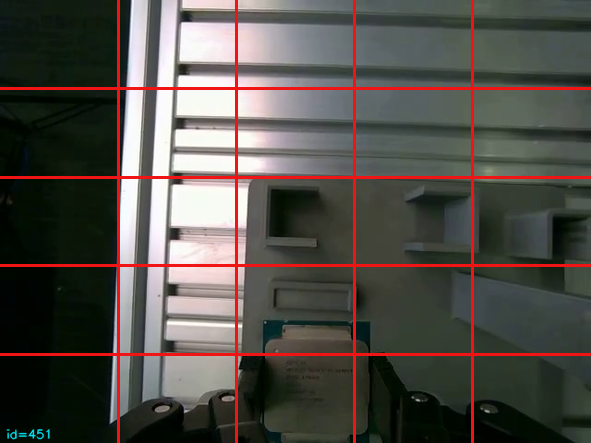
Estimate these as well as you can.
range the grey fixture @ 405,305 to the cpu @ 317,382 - 4.8 in.
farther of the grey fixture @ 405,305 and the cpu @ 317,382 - The grey fixture.
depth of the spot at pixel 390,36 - 10.3 in.
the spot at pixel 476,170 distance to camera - 10.1 in.
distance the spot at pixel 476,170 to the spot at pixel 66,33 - 53.6 in.
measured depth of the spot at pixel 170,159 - 10.4 in.
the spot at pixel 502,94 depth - 10.2 in.
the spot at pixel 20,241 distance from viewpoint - 44.2 in.
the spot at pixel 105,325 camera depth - 43.5 in.
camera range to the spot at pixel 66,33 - 45.3 in.
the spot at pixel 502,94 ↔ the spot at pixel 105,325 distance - 46.4 in.
